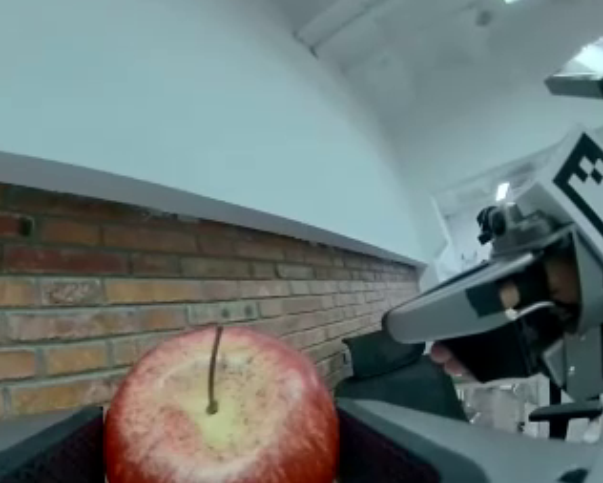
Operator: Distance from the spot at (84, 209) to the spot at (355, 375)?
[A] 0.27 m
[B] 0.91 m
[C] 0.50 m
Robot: B
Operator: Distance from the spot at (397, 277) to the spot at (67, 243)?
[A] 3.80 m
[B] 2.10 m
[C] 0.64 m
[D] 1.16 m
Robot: B
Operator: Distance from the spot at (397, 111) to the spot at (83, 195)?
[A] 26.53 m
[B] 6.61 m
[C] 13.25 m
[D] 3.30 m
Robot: D
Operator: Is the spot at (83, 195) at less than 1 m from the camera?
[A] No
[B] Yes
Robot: B
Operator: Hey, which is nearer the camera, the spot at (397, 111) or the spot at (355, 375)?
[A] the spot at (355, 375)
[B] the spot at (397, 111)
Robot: A
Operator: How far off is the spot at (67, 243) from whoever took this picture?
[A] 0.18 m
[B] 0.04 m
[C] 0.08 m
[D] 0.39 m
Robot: D
